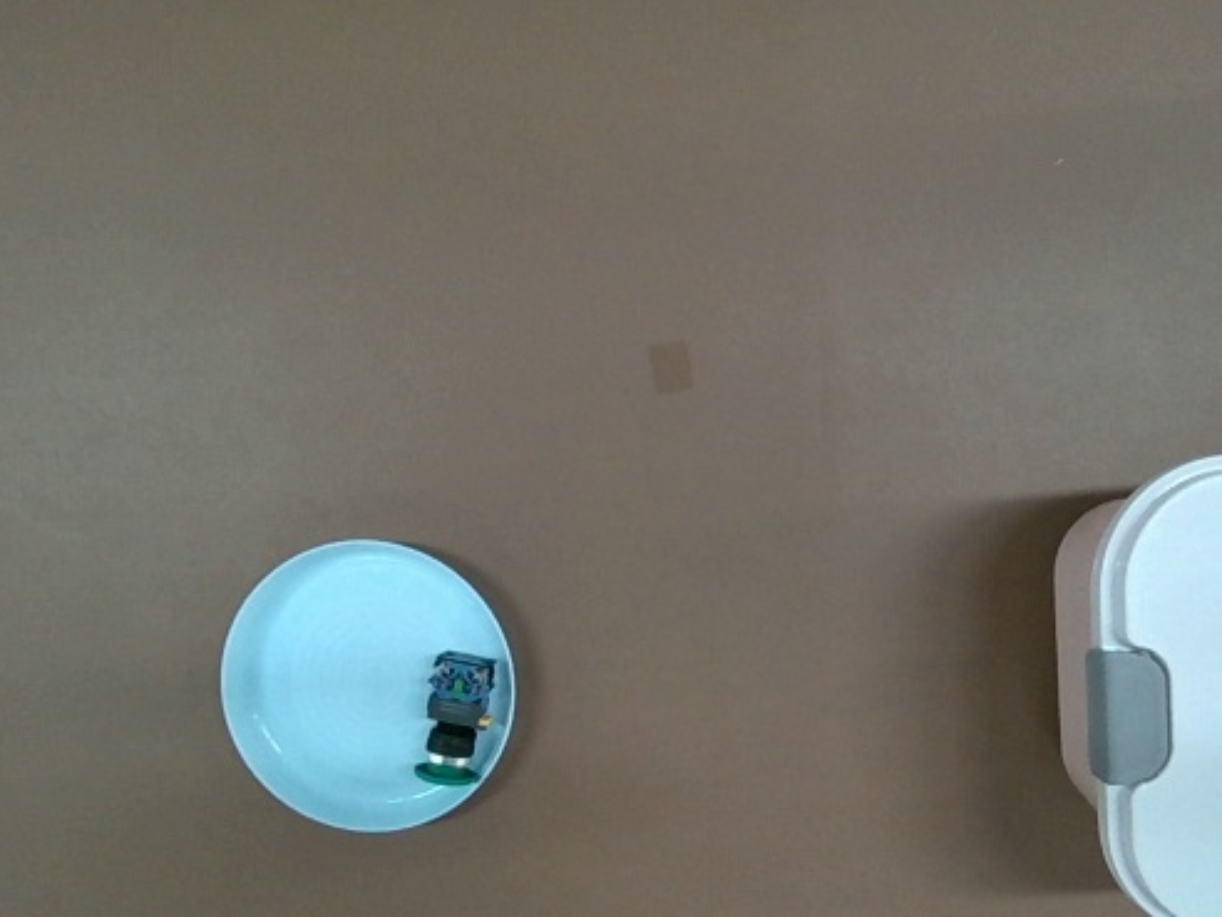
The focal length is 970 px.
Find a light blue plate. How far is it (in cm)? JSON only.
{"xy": [341, 632], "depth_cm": 61.0}
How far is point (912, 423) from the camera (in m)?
0.596
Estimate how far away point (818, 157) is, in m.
0.582
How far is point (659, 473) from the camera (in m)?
0.601
